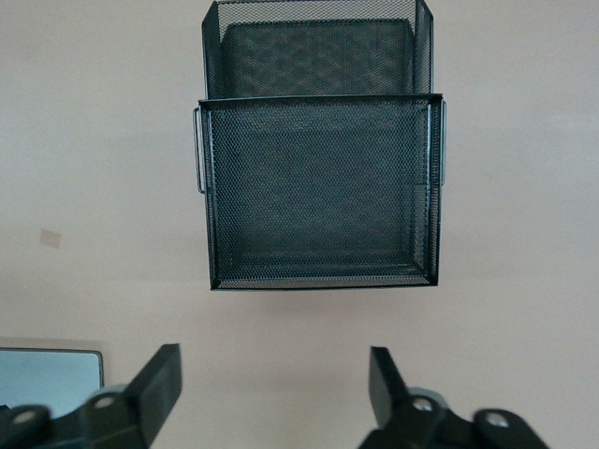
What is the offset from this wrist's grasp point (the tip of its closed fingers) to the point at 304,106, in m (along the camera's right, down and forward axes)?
(0.014, -0.186, 0.219)

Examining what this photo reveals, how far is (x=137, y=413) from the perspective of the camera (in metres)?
0.114

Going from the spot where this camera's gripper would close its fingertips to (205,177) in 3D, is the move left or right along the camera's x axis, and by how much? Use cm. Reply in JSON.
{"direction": "left", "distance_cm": 9.4}

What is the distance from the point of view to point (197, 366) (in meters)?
0.568

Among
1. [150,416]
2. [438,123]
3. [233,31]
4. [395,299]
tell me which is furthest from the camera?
[395,299]

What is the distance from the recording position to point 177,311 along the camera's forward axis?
558 mm

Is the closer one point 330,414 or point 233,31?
point 233,31

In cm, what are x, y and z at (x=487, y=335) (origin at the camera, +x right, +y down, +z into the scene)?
(28.6, 16.9, 55.6)

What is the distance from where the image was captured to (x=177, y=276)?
1.806ft

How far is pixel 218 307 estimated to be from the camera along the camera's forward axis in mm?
556

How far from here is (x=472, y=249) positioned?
0.540 meters

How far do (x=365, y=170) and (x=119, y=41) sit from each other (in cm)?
39.3

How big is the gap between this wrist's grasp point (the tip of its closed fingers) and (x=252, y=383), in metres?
0.454

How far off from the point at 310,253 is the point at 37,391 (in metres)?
0.488

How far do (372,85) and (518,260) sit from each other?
1.115 feet

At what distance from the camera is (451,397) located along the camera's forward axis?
56.8cm

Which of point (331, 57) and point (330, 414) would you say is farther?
point (330, 414)

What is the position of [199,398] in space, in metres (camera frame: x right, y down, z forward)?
(-0.163, 0.275, 0.575)

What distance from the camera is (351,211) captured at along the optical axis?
0.529 m

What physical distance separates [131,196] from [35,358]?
0.997 feet

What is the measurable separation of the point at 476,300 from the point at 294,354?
0.292 meters

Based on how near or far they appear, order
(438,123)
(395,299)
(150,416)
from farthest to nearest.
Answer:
(395,299) > (438,123) > (150,416)

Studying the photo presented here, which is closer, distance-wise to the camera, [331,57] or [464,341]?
[331,57]

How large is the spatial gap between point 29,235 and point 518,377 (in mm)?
785

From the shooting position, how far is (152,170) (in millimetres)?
530

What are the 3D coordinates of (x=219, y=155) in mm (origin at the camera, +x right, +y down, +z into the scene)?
(-91, -78, 401)

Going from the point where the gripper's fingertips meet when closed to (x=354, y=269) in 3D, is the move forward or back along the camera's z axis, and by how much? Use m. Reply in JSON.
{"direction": "forward", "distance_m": 0.276}
